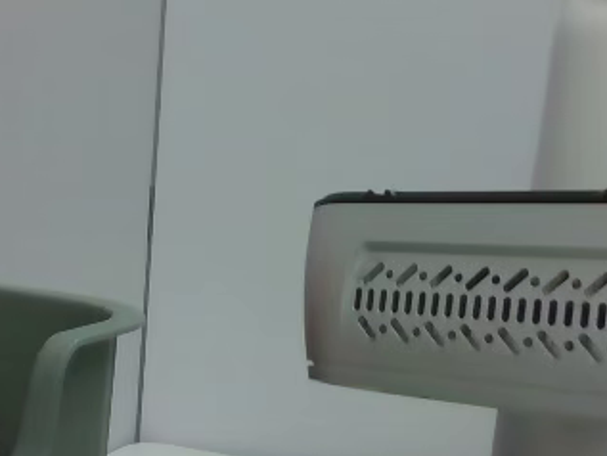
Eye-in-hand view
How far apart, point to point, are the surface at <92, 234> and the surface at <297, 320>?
Roughly 6.7 in
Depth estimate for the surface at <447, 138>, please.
Roughly 32.9 in
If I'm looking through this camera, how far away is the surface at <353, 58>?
Roughly 33.3 in
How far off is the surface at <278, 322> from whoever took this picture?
Roughly 34.5 in
